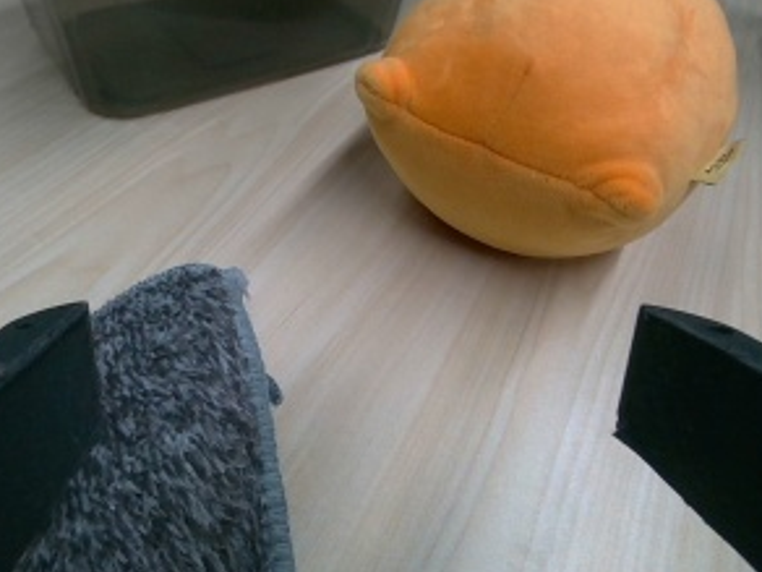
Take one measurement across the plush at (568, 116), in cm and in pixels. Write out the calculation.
True span ≈ 12.8 cm
Edge pixels: (369, 116), (734, 116)
Span in the image = 734 - 369 = 365 px
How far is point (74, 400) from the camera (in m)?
0.079
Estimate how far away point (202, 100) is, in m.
0.306
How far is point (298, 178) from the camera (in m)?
0.267
